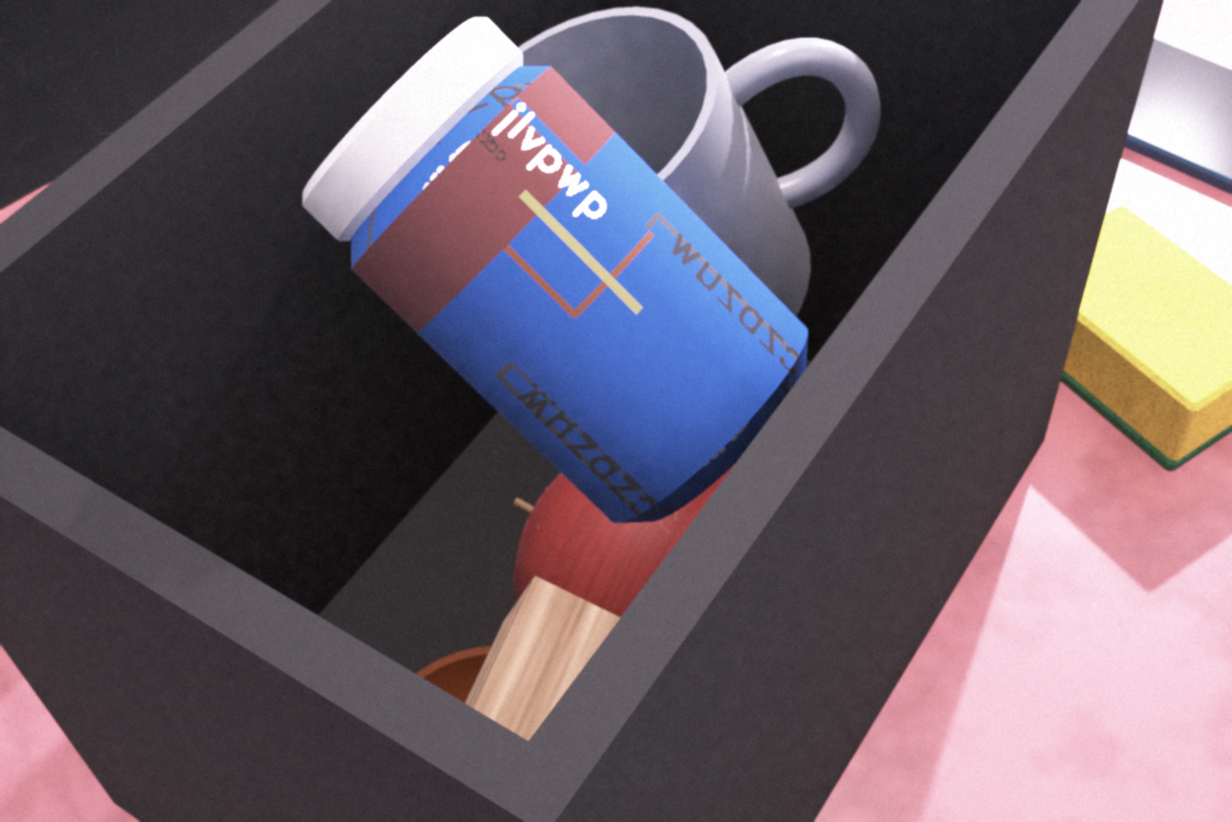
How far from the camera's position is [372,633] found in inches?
21.26

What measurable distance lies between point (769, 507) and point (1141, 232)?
1.160 feet

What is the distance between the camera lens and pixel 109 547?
30.3 cm

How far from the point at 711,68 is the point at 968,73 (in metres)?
0.103

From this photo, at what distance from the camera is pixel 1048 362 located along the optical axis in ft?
1.686

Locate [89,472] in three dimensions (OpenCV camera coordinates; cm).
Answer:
(-14.2, 1.6, 40.9)

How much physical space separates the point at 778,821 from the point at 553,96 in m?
0.221

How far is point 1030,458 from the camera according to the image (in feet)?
1.871

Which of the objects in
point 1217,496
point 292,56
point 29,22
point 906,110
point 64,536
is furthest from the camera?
point 29,22

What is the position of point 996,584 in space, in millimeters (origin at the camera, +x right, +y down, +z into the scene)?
(136, 62, 543)

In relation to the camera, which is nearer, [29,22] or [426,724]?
[426,724]

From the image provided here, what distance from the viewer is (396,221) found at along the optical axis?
0.330 meters

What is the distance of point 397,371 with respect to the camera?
52.4 centimetres

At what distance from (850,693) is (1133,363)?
0.617 ft

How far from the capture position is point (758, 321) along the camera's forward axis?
346 mm

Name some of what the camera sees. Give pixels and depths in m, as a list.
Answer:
- sponge (1154,343): 0.559 m

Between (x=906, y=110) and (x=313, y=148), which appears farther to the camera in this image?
(x=906, y=110)

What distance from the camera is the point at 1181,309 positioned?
1.866 feet
